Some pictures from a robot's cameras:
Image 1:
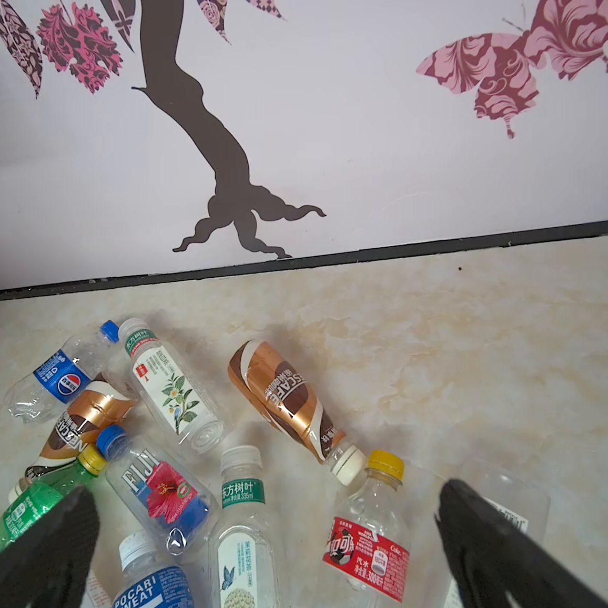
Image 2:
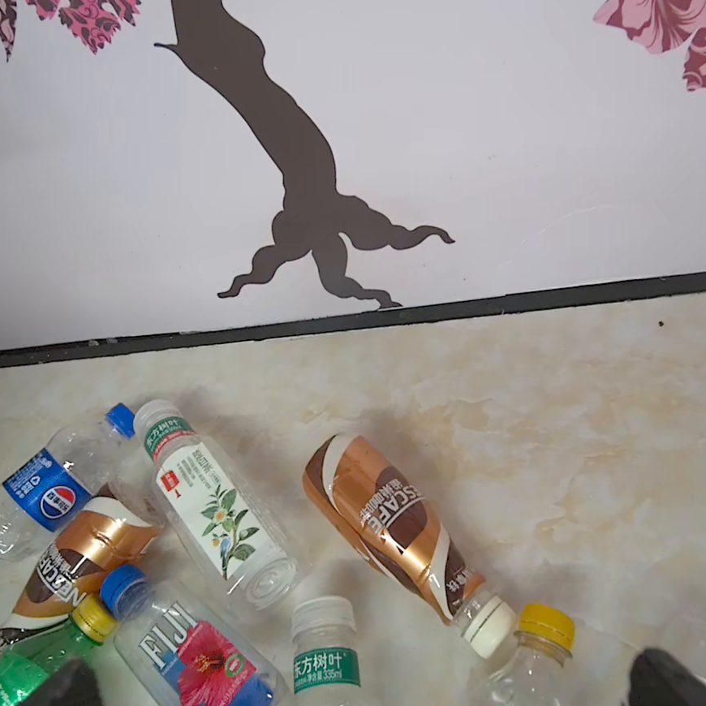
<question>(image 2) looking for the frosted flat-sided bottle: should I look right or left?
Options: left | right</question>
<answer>left</answer>
